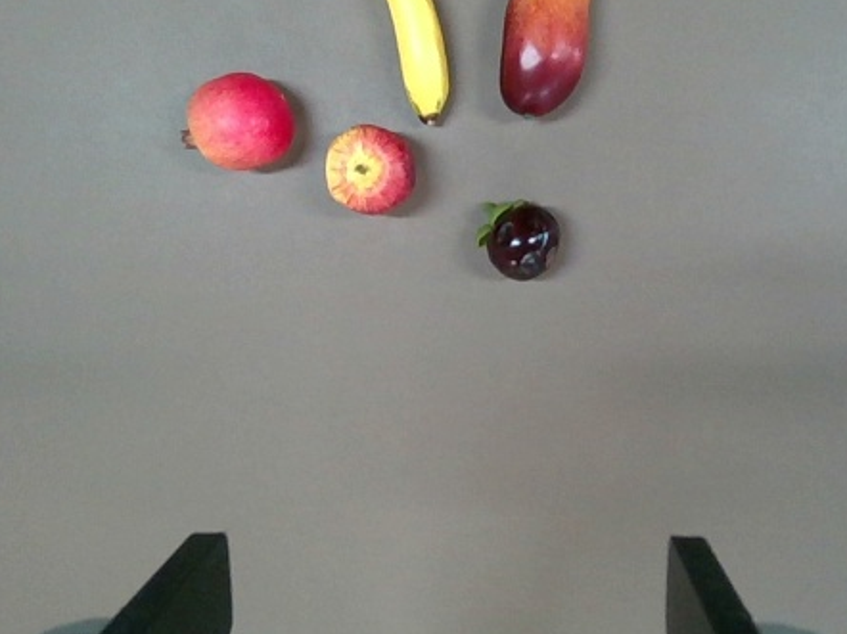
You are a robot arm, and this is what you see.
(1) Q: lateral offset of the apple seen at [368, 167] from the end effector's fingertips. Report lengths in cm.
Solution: Left 8.5 centimetres
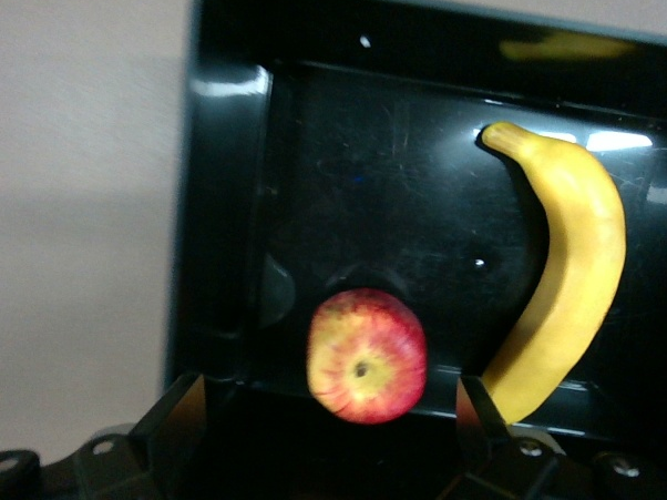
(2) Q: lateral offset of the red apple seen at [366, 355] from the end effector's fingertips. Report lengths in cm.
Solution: Right 1.4 centimetres
